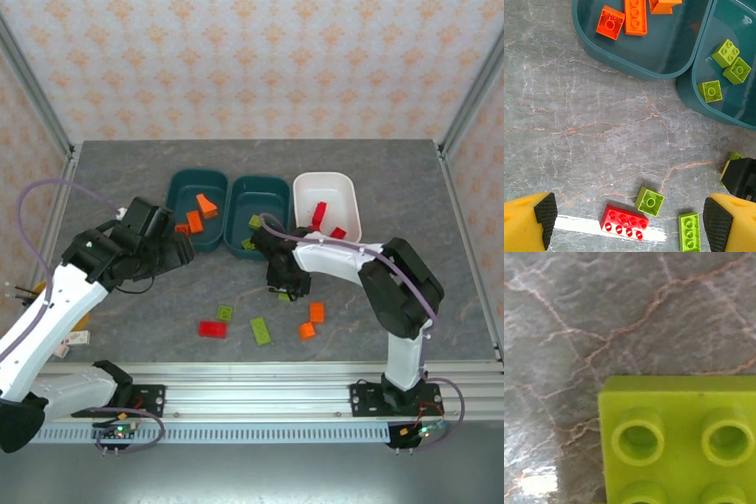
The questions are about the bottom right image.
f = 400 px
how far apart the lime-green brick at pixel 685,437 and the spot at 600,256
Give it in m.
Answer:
It's about 0.038 m.
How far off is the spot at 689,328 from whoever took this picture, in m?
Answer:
The depth is 0.077 m.
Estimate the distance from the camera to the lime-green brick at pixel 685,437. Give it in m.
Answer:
Roughly 0.075 m.
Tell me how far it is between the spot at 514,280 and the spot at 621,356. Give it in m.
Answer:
That's roughly 0.025 m.
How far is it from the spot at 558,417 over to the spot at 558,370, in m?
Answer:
Approximately 0.011 m.
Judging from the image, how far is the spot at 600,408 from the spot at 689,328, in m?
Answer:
Close to 0.023 m.
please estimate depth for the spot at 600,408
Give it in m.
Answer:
Close to 0.075 m.
